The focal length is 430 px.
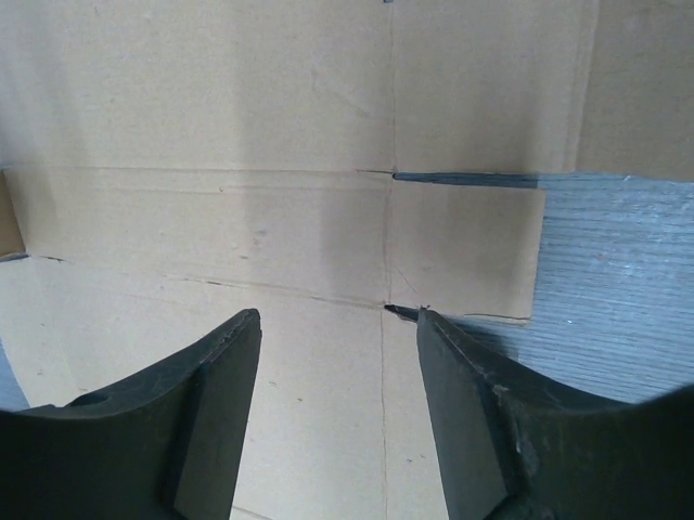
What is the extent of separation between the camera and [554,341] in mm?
172

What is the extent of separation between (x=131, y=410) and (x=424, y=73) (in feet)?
0.466

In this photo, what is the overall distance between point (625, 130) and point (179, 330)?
9.45 inches

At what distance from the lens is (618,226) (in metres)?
0.148

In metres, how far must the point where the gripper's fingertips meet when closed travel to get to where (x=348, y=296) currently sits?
0.052

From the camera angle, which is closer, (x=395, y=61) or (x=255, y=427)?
(x=395, y=61)

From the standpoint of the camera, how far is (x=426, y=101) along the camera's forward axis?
0.157 metres

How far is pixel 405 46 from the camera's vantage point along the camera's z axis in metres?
0.153

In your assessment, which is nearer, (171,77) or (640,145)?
(640,145)

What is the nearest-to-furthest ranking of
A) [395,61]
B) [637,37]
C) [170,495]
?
[170,495] < [637,37] < [395,61]

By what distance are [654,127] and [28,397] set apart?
469 millimetres

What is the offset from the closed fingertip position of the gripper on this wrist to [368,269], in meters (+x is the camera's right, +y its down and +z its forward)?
(0.014, -0.016, 0.042)

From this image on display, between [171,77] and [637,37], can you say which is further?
[171,77]

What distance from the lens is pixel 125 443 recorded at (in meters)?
0.060

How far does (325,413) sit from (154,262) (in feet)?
0.425

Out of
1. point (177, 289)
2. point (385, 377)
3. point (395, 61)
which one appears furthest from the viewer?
point (177, 289)

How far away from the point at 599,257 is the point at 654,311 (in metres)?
0.028

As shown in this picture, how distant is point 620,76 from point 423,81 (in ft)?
0.205

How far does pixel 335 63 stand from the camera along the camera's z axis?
0.164m

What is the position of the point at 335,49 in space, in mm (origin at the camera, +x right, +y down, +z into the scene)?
(-2, -83, 162)

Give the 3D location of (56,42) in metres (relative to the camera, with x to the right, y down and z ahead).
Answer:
(-0.143, -0.112, 0.212)

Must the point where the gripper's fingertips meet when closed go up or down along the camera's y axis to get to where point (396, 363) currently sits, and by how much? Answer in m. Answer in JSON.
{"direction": "down", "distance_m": 0.030}

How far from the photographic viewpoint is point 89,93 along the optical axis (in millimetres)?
216

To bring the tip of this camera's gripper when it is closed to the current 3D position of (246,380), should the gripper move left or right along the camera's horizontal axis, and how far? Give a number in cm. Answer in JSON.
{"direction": "left", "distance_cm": 2.7}

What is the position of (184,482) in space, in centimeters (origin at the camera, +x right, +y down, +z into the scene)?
(-3.0, 4.2, 8.2)

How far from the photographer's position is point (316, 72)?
168 millimetres

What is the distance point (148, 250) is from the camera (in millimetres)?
242
